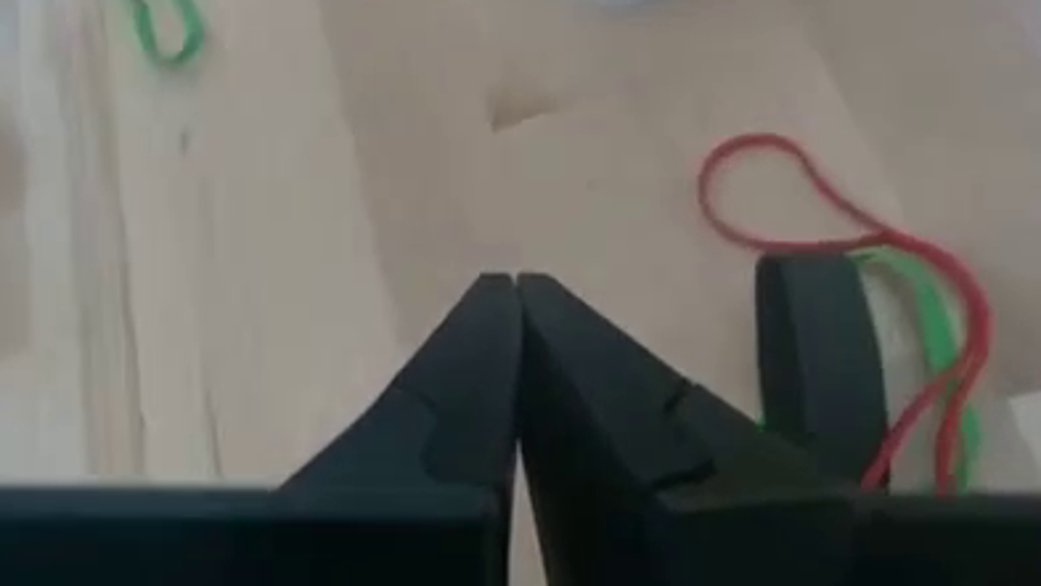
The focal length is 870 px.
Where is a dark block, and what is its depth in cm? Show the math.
Position in the image: (814, 361)
Edges: (758, 372), (879, 361)
Span in the image = sqrt((879 - 758)^2 + (372 - 361)^2) = 121 px
Physical span ≈ 2.7 cm
Distance from the camera = focal length * physical span / span in the image = 870 * 2.7 / 121 = 19.4 cm
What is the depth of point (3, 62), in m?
0.372
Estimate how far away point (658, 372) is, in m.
0.078
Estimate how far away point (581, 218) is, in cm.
24.7
